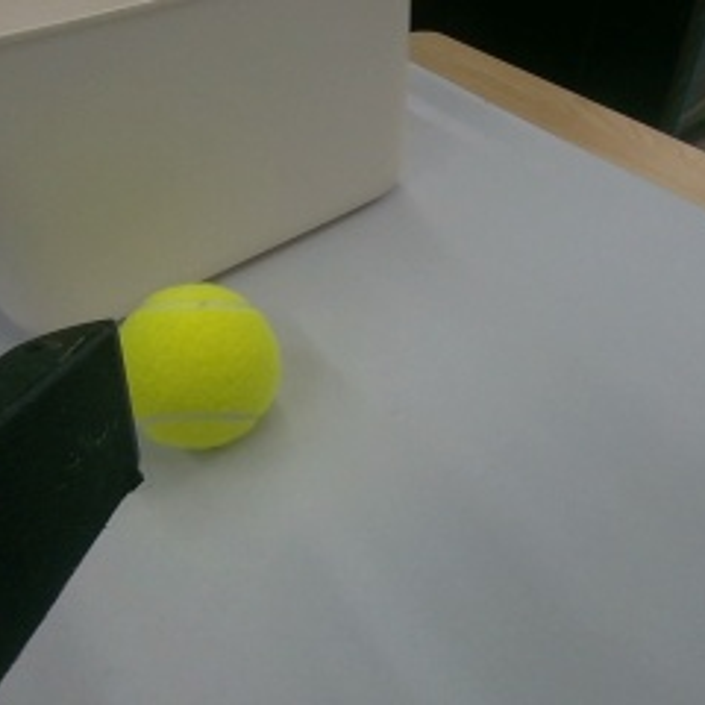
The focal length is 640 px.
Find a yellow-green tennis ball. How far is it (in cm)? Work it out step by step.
Position in the image: (201, 353)
Edge pixels: (189, 287), (218, 446)
Size in pixels = √((218 − 189)² + (446 − 287)²) = 162 px
Physical size ≈ 6.3 cm
Depth = focal length × physical size / size in pixels = 640 × 6.3 / 162 = 24.9 cm
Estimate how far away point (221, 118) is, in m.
0.29
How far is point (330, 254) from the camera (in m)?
0.37
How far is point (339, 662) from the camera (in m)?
0.21
